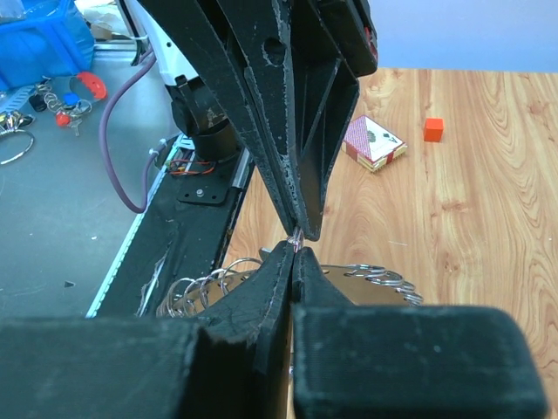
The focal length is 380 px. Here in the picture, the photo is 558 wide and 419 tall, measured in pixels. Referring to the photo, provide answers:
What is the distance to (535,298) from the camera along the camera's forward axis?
39.0 cm

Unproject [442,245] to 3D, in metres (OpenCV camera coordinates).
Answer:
(0.202, 0.045, 0.446)

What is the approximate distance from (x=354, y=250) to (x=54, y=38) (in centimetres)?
68.6

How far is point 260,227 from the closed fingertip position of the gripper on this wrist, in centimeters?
35.2

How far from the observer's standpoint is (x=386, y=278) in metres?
0.428

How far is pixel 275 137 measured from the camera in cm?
14.4

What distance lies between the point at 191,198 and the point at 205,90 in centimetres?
15.3

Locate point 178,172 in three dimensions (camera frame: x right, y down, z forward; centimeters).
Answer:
(-15.0, -5.6, 57.7)

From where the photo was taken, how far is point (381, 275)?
429 millimetres

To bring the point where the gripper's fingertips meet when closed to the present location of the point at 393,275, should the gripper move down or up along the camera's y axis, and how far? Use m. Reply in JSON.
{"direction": "down", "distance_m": 0.059}

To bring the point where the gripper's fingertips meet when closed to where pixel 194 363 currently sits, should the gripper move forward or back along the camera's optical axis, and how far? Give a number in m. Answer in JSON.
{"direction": "back", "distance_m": 0.110}

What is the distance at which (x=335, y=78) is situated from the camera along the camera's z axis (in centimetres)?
17.3

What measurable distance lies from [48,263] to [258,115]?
475mm

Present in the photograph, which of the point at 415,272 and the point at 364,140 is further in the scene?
the point at 364,140

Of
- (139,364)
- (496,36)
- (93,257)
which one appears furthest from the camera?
(496,36)

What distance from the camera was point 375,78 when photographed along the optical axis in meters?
0.669

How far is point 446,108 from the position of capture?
1.959 feet

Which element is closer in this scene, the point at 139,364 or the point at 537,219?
the point at 139,364

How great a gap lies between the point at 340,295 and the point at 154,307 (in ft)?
1.307

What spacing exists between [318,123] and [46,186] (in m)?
0.566

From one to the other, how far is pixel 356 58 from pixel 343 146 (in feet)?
1.312

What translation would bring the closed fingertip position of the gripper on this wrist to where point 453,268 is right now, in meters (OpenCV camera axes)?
(0.200, 0.052, 0.276)

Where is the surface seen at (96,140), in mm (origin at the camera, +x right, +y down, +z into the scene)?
(-304, -115, 650)

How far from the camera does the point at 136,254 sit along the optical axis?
494 millimetres

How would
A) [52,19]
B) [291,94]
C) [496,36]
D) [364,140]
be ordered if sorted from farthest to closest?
[52,19]
[496,36]
[364,140]
[291,94]

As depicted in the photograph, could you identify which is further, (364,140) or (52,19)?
(52,19)

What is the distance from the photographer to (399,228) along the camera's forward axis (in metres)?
0.470
